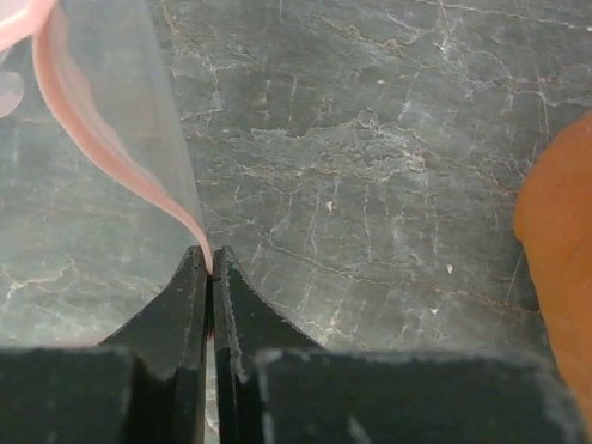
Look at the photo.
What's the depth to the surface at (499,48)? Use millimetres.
299 mm
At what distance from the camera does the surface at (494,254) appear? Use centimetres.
29.7 cm
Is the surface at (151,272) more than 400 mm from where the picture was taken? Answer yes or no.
No
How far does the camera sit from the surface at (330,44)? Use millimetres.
296 mm
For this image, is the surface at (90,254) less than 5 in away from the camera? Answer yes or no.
No
